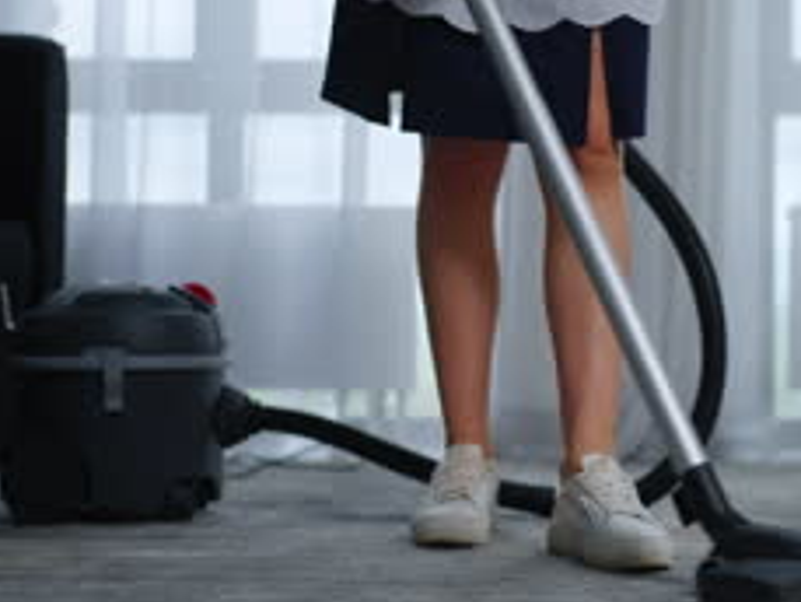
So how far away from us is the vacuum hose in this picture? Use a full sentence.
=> The vacuum hose appears at a camera distance of 2.79 m.
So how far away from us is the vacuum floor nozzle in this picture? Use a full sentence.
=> The vacuum floor nozzle appears at a camera distance of 2.09 m.
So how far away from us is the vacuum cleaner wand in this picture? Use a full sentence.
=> The vacuum cleaner wand appears at a camera distance of 2.16 m.
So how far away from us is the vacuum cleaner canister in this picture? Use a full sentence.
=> The vacuum cleaner canister appears at a camera distance of 2.66 m.
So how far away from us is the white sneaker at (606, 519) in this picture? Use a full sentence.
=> The white sneaker at (606, 519) appears at a camera distance of 2.31 m.
